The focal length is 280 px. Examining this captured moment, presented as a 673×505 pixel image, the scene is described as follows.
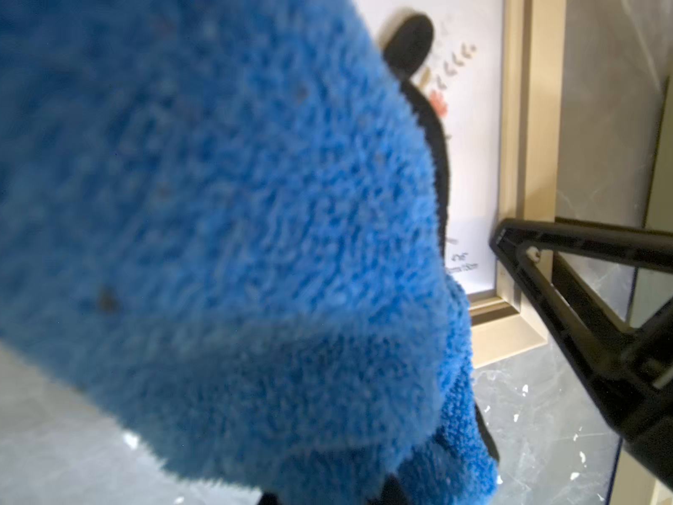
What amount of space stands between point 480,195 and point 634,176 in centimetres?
14.5

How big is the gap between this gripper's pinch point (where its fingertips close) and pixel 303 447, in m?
0.04

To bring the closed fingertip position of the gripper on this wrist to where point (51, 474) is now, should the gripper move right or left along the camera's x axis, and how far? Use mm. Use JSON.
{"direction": "left", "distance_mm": 91}

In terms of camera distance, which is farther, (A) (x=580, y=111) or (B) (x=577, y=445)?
(B) (x=577, y=445)

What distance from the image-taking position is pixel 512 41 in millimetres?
132

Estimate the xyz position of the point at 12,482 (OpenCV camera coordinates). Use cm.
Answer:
(-10.4, 6.9, 8.8)

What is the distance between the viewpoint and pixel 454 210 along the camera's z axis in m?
0.14

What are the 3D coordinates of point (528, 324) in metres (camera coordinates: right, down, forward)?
(0.100, 0.035, 0.153)

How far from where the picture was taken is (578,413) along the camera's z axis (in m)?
0.22

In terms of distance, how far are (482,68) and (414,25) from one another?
0.133ft

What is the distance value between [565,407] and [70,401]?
28.1 cm

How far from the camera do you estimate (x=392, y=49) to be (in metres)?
0.11

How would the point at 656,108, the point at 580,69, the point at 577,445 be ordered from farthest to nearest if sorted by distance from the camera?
the point at 577,445, the point at 656,108, the point at 580,69

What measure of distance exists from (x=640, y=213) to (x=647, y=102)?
2.73 inches

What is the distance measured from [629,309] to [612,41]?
173mm

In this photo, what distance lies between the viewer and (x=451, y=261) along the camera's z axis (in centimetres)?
14.2

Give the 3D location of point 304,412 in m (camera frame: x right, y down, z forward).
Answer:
(-0.007, 0.032, 0.061)

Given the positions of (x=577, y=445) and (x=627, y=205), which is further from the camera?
(x=577, y=445)

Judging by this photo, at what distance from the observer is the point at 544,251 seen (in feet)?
0.45

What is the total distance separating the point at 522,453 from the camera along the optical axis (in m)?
0.20

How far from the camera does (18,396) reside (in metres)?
0.09

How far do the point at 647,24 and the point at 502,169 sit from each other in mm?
154

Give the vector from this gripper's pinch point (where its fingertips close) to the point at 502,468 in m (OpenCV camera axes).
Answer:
(0.111, 0.082, 0.093)

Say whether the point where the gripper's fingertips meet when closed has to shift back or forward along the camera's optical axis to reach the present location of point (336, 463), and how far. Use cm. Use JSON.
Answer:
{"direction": "back", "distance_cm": 3.5}

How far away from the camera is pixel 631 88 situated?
7.27 inches

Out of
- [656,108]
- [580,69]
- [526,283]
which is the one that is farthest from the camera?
[656,108]
